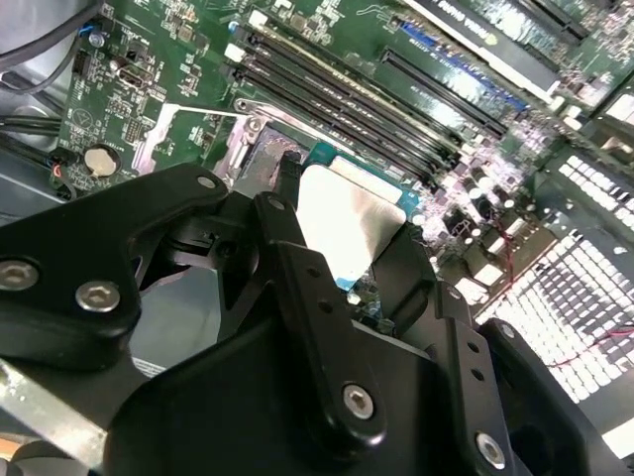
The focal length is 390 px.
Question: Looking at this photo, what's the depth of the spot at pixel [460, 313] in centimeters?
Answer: around 11.0 cm

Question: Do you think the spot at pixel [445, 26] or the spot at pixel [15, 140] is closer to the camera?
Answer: the spot at pixel [445, 26]

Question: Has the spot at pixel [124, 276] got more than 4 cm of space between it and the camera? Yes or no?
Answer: yes

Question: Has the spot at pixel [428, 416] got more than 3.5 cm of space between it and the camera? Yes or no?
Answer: yes

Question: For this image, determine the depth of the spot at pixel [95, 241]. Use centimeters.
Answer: around 7.1 cm

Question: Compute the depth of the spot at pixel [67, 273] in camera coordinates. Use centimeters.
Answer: around 6.2 cm

